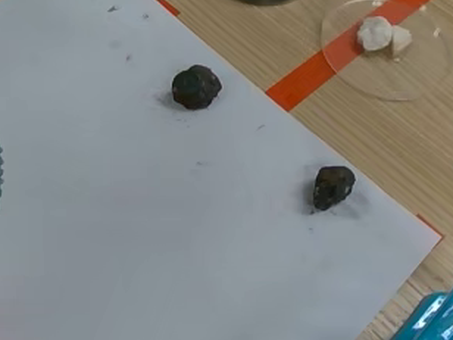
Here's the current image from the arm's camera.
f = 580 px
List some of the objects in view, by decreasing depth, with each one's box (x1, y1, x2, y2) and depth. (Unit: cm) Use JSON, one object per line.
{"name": "white rock", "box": [391, 26, 412, 60], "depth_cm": 38.0}
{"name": "white rock", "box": [357, 16, 393, 52], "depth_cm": 37.6}
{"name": "dark rock", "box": [172, 65, 222, 110], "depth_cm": 33.0}
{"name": "dark rock", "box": [313, 166, 356, 210], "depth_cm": 30.2}

